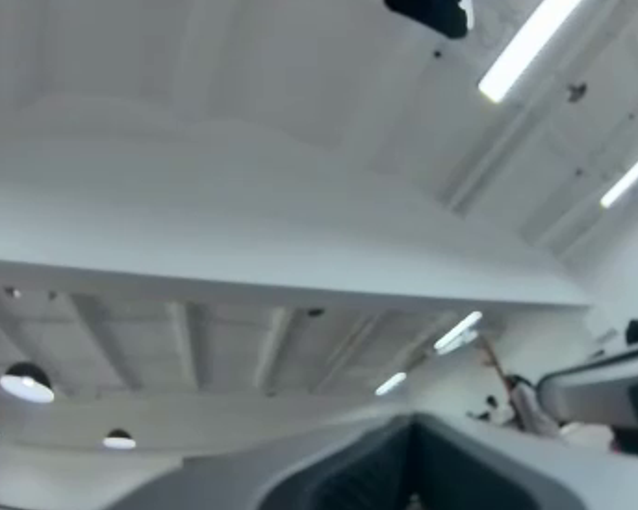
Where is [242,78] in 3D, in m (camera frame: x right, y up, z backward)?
(-0.675, 1.388, -2.148)

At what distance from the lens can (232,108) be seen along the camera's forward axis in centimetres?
232.0

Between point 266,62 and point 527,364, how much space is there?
5945 millimetres

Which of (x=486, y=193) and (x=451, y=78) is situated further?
(x=486, y=193)

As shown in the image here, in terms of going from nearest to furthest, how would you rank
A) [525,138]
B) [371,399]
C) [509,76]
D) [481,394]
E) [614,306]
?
[509,76], [525,138], [614,306], [481,394], [371,399]

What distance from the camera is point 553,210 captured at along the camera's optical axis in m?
3.071

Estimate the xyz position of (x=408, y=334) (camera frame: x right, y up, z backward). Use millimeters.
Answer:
(1685, -1555, -5072)

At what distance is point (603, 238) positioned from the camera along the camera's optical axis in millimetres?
3119

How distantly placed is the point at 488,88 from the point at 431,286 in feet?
4.583

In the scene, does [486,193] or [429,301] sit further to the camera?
[486,193]

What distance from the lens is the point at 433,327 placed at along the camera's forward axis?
15.916ft

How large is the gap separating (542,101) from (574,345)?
13.282 feet

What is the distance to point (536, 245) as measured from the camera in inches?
132.69

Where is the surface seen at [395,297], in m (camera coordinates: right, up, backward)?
(0.480, -0.272, -1.721)

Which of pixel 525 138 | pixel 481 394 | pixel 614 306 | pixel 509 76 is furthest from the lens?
pixel 481 394

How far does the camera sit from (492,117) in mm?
2366

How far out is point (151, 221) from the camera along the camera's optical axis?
1.483 meters

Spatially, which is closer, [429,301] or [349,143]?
[429,301]

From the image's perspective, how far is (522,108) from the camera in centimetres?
214.6

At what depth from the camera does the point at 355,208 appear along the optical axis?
222.3cm

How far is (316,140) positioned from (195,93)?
109.0 cm

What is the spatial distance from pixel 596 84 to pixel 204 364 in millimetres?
7317

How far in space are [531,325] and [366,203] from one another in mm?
4384
